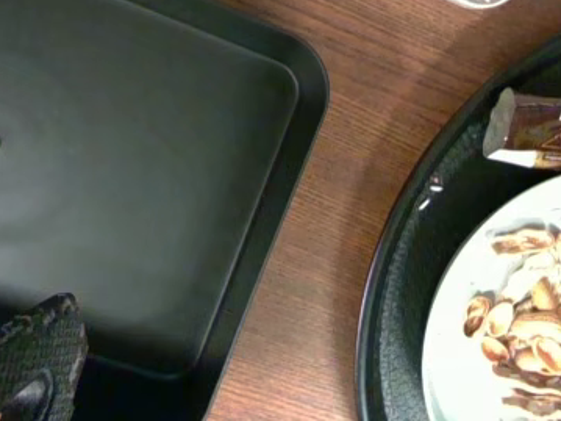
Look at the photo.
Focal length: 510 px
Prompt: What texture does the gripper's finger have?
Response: The dark finger at the lower left has a rough, grid-like texture.

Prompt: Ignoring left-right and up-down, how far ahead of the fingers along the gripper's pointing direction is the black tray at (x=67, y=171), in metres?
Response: 0.137 m

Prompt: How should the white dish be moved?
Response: Keep it level and lift it slowly so its contents don't spill.

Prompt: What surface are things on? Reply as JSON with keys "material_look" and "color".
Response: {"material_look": "wood grain", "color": "brown"}

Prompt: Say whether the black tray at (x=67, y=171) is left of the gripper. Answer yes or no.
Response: yes

